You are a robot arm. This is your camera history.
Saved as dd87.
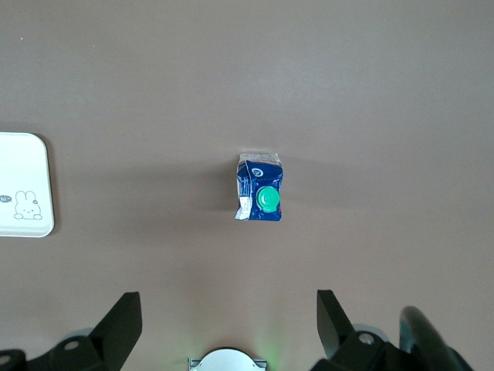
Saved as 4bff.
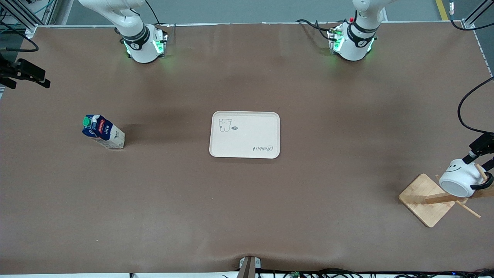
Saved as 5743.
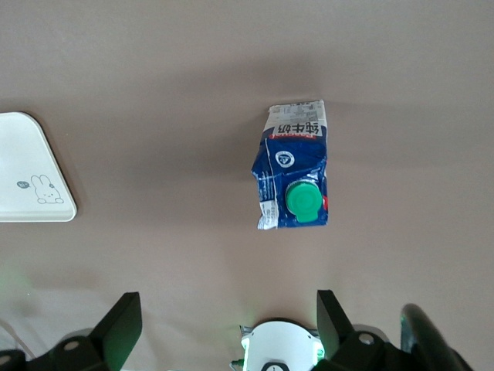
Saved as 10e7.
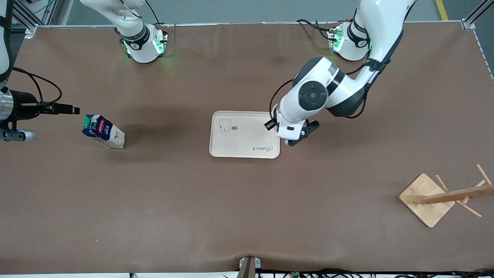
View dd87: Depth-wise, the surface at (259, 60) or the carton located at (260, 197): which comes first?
The carton located at (260, 197)

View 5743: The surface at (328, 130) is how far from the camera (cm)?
Approx. 43.2cm

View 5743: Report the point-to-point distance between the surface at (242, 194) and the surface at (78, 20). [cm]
Approx. 35.0cm

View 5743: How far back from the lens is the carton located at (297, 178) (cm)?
Approx. 26.2cm

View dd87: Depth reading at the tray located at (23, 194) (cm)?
Approx. 62.2cm

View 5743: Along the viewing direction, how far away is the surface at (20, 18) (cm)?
Approx. 43.0cm

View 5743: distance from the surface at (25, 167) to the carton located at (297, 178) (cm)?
Approx. 54.8cm

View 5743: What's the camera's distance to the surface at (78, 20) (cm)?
Approx. 41.7cm

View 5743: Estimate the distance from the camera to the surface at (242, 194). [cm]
Approx. 50.9cm

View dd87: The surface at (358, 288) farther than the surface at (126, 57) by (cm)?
Approx. 9.5cm

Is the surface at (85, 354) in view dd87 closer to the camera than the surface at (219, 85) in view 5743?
Yep

